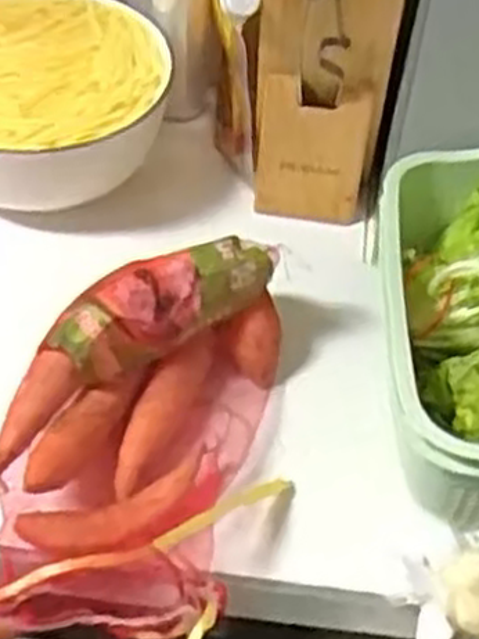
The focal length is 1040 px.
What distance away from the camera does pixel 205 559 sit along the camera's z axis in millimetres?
586

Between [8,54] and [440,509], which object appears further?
[8,54]

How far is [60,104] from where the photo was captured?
0.724 meters

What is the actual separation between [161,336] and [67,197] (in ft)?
0.538

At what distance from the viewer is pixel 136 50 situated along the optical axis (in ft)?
2.482

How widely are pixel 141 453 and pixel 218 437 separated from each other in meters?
0.052

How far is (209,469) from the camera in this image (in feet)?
2.020

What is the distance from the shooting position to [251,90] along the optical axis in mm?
736

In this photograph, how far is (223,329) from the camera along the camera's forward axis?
664 millimetres

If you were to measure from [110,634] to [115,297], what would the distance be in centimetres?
18.8

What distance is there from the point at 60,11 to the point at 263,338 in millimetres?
320

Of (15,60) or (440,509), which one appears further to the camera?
(15,60)

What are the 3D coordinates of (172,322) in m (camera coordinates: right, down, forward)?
(-0.040, 0.001, 0.624)

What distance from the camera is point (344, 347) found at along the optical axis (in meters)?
0.686

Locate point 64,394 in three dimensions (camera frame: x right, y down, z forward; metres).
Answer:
(-0.102, 0.043, 0.608)

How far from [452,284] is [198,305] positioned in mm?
151

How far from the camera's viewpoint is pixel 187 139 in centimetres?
84.8

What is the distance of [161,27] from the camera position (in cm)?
78.9

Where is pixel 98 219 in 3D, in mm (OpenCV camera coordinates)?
(-106, -76, 786)

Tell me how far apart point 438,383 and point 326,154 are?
231mm

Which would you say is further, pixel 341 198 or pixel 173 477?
pixel 341 198
